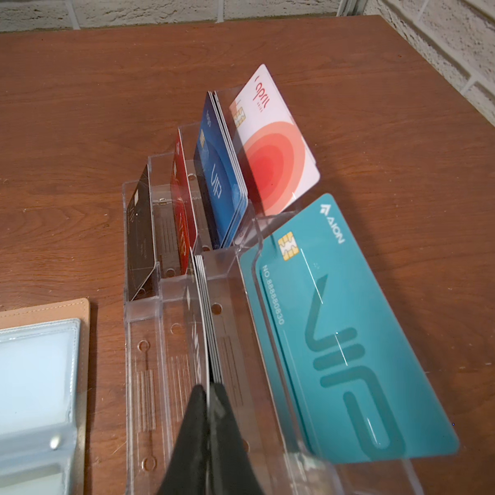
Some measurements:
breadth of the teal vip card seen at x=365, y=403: 0.054 metres
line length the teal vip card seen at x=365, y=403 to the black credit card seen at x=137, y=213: 0.181 metres
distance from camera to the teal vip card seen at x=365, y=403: 0.090 metres
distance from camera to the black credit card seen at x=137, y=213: 0.219 metres
